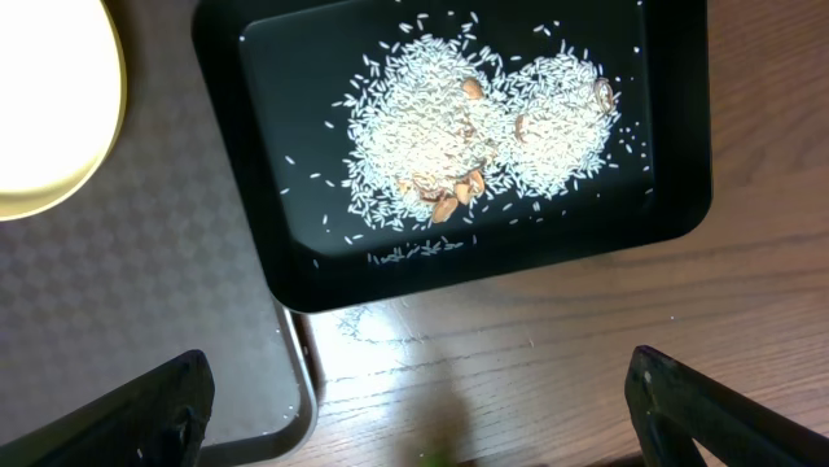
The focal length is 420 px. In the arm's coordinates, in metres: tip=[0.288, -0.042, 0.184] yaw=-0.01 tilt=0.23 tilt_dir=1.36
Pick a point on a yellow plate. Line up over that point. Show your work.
Yellow plate: at (61, 53)
Where the gripper would land: (399, 225)
Gap right in the image ≈ -0.203 m
Gap up in the image ≈ 0.106 m
Image right, in the arm's axes = (cos(yaw), sin(yaw)) = (cos(-0.01), sin(-0.01)) = (1.000, -0.010)
Image up, in the arm's axes = (-sin(yaw), cos(yaw)) = (0.010, 1.000)
Move = gap right * image right + gap up * image up = -0.203 * (1.000, -0.010) + 0.106 * (0.010, 1.000) = (-0.202, 0.108) m
Target = tip + move = (0.288, -0.042) + (-0.202, 0.108) = (0.086, 0.066) m
Length of the move = sqrt((-0.202)^2 + 0.108^2) = 0.229 m
Lined up before moving (within 0.02 m)? 0.229 >= 0.02, so no
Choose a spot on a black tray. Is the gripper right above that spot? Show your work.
Black tray: at (280, 51)
Where the gripper would land: (399, 225)
Gap right in the image ≈ -0.073 m
Gap up in the image ≈ 0.109 m
Image right, in the arm's axes = (cos(yaw), sin(yaw)) = (cos(-0.01), sin(-0.01)) = (1.000, -0.010)
Image up, in the arm's axes = (-sin(yaw), cos(yaw)) = (0.010, 1.000)
Move = gap right * image right + gap up * image up = -0.073 * (1.000, -0.010) + 0.109 * (0.010, 1.000) = (-0.072, 0.110) m
Target = tip + move = (0.288, -0.042) + (-0.072, 0.110) = (0.216, 0.068) m
Length of the move = sqrt((-0.072)^2 + 0.110^2) = 0.131 m
Lined up (within 0.02 m)? 0.131 >= 0.02, so no
